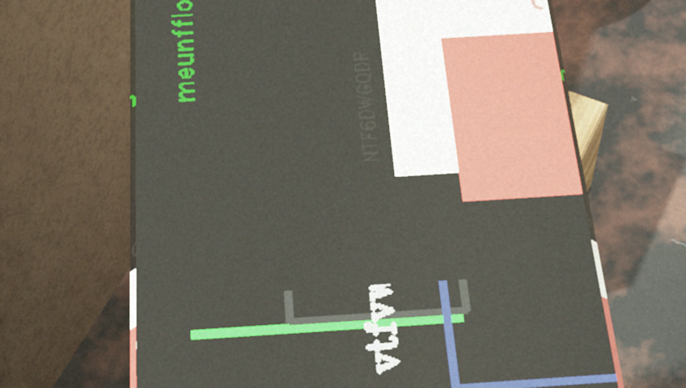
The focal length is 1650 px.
Range to the spot at (x=639, y=196), in cm? A rough figure will do.
=> Maybe 49 cm.
Quick one: the spot at (x=48, y=364) nearer the lens than the spot at (x=177, y=74)? (yes/no)
=> no
So is the spot at (x=225, y=107) further from the camera than 10 cm, would you say? (yes/no)
=> yes
